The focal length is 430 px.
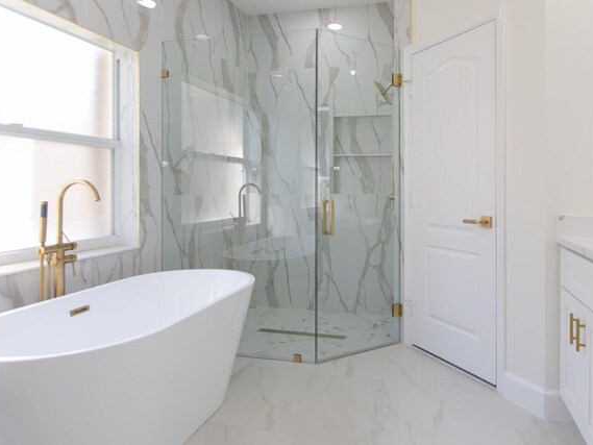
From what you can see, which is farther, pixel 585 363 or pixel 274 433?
pixel 274 433

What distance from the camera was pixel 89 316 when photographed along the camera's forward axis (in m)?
2.11

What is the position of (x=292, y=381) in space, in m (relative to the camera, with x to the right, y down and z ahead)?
(-0.02, 0.94, 2.53)

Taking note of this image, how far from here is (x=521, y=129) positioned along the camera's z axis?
2.18 m

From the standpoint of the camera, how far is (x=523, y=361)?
2.21 m

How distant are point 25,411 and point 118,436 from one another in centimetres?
37

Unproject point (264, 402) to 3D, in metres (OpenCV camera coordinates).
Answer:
(-0.17, 0.96, 2.28)

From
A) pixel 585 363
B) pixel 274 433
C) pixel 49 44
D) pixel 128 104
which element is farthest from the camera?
pixel 128 104

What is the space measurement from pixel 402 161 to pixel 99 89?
2.09 metres

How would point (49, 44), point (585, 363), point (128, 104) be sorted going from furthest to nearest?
point (128, 104)
point (49, 44)
point (585, 363)

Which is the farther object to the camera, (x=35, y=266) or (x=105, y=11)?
(x=105, y=11)

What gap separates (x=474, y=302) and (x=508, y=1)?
5.50 ft

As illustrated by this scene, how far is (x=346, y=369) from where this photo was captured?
271cm

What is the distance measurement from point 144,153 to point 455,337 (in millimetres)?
2358

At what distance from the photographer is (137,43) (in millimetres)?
2787

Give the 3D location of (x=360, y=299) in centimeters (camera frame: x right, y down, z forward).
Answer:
(49, 60, 331)

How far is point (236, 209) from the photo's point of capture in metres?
3.25

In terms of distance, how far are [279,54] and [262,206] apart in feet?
3.93

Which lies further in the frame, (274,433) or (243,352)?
(243,352)

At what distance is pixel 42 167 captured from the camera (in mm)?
2341

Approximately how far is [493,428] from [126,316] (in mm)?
1929

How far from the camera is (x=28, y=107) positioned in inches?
88.3

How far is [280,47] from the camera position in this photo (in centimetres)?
337
